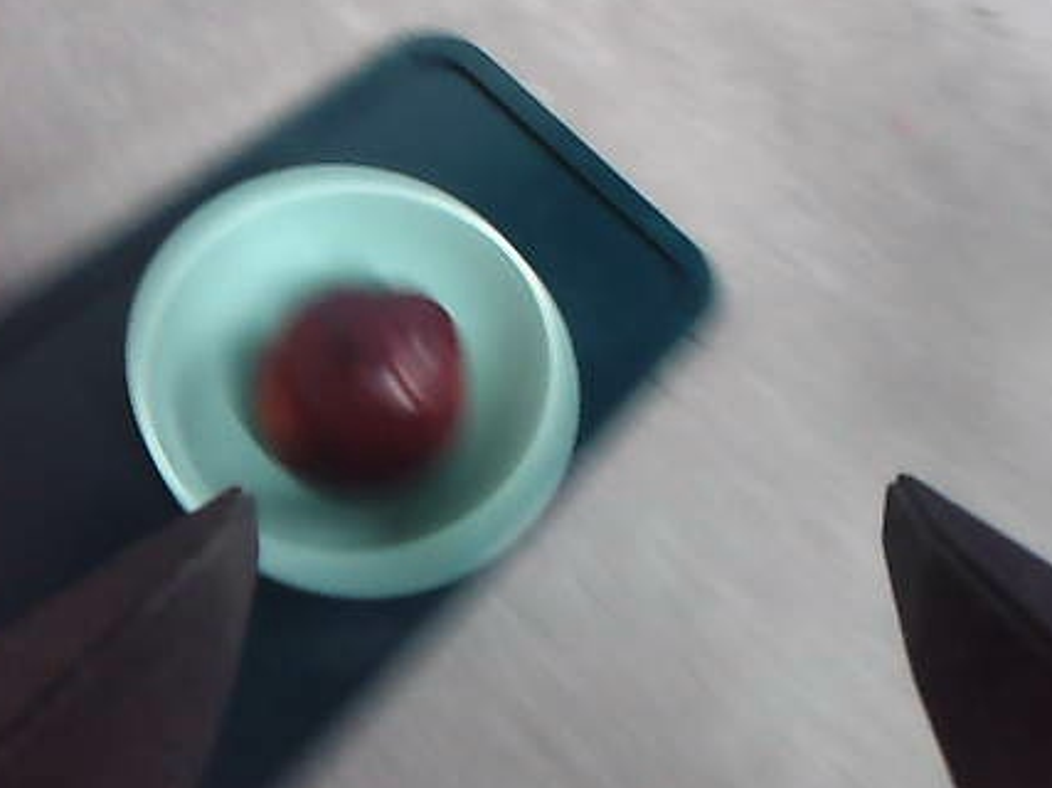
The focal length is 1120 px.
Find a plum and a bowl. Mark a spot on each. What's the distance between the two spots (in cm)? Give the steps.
Plum: pixel (363, 382), depth ≈ 31.9 cm
Bowl: pixel (511, 272), depth ≈ 35.3 cm
Offset across the image ≈ 5.1 cm
Depth offset = 35.3 − 31.9 = 3.4 cm
Straight-line distance = √(offset across the image² + depth offset²) = √(5.1² + 3.4²) = 6.1 cm
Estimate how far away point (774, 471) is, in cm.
40.4
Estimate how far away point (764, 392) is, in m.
0.418
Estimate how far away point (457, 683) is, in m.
0.340
